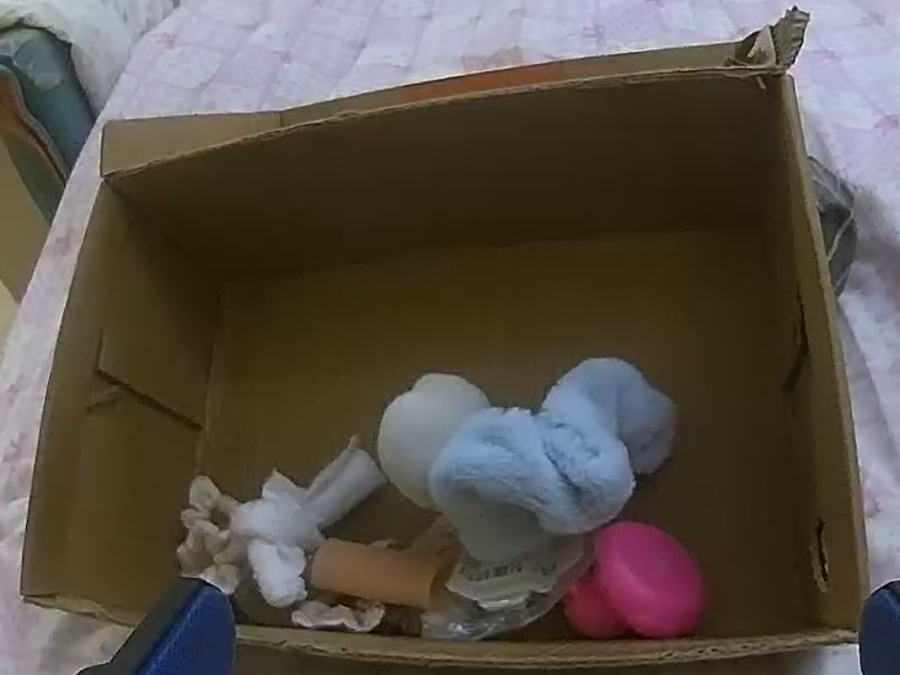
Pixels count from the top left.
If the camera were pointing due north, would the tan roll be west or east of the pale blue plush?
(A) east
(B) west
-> (B)
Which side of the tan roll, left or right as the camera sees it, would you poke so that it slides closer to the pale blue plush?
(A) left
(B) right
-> (A)
